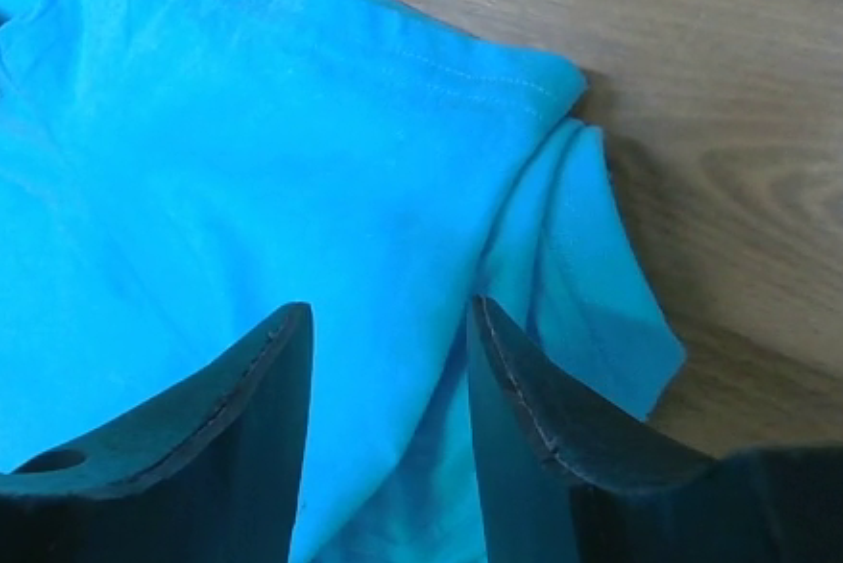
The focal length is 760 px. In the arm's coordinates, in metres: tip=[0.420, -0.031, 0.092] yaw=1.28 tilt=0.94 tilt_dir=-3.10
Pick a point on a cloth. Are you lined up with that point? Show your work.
Cloth: pixel (89, 146)
Going straight down, the gripper lands at: (454, 298)
Gap right in the picture ≈ -0.127 m
Gap up in the picture ≈ 0.043 m
Picture right, in the arm's axes = (cos(yaw), sin(yaw)) = (cos(1.28), sin(1.28)) = (0.287, 0.958)
Picture up, in the arm's axes = (-sin(yaw), cos(yaw)) = (-0.958, 0.287)
Move = gap right × picture right + gap up × picture up = -0.127 × (0.287, 0.958) + 0.043 × (-0.958, 0.287) = (-0.078, -0.109) m
New position = tip + move = (0.420, -0.031) + (-0.078, -0.109) = (0.342, -0.140) m
Length of the move = √((-0.078)² + (-0.109)²) = 0.134 m
Lined up (within 0.02 m)? 0.134 ≥ 0.02, so no
